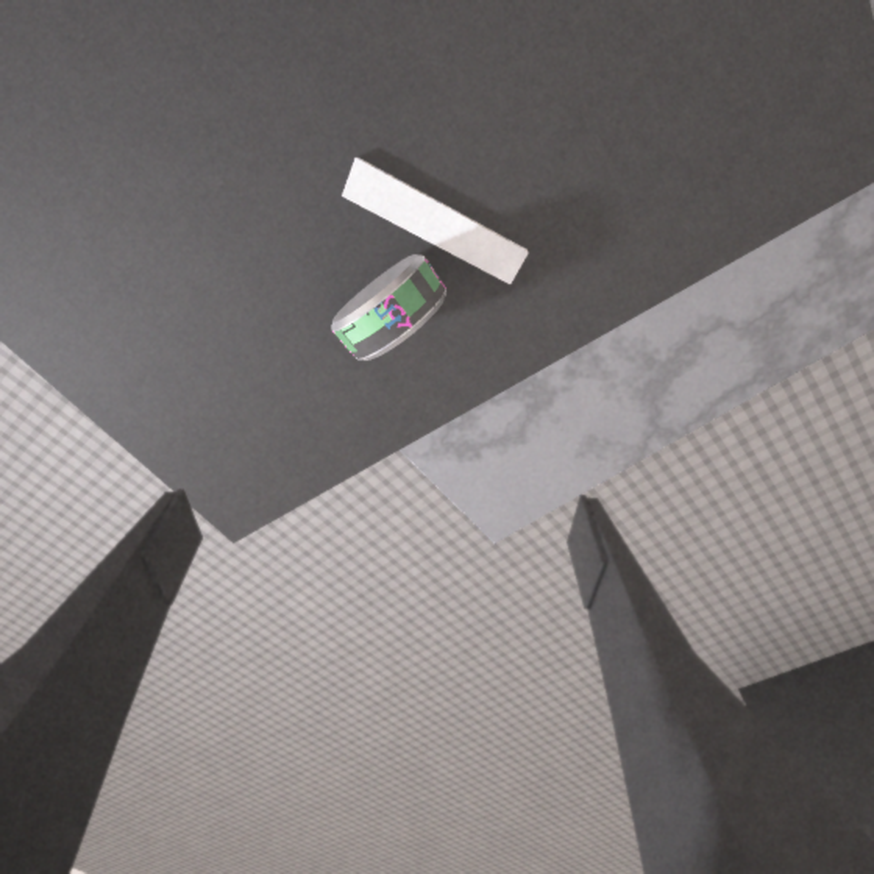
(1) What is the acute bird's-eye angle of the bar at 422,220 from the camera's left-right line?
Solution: About 26 deg.
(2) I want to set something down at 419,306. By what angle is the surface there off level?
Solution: About 40 deg.
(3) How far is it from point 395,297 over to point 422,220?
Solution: About 8.1 cm.
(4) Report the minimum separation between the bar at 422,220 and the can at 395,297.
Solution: About 1.5 cm.
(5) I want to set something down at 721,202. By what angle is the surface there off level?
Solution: About 0 deg.
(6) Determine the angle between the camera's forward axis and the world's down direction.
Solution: About 31 deg.
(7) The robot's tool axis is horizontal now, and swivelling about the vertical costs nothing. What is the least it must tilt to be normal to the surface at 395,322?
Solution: About 77 deg.
